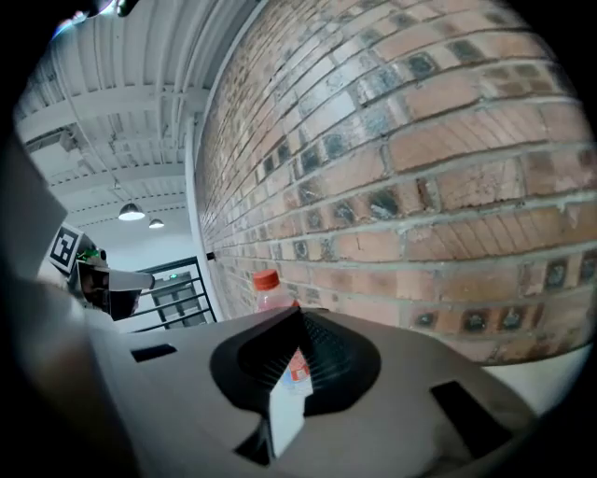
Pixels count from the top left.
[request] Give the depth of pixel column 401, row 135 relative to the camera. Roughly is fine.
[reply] The depth is 6in.
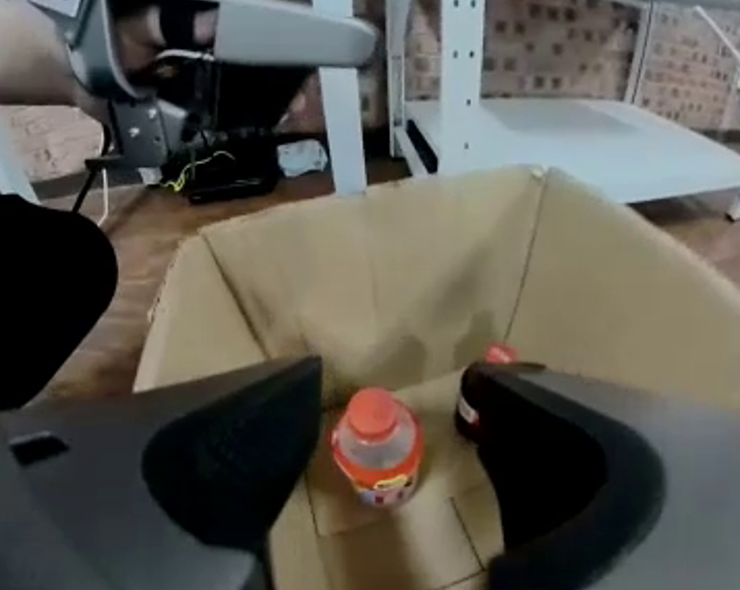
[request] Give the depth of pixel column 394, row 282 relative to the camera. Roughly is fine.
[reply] The depth is 12in.
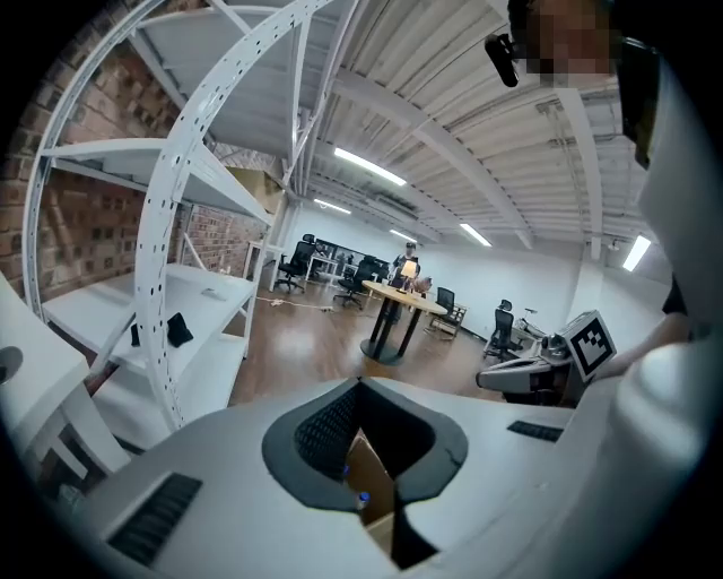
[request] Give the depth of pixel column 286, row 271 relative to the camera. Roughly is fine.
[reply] The depth is 119in.
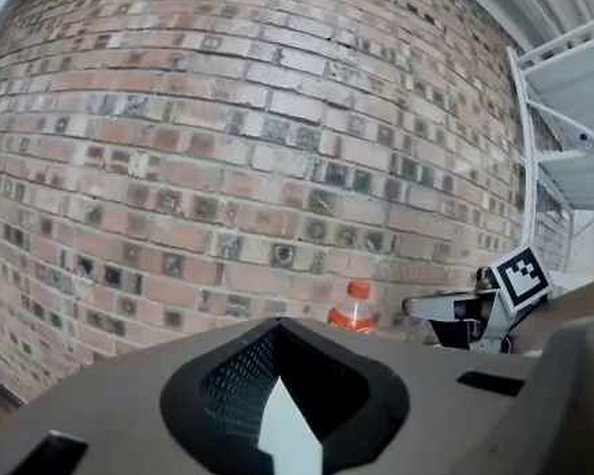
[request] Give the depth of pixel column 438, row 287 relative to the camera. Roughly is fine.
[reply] The depth is 20in.
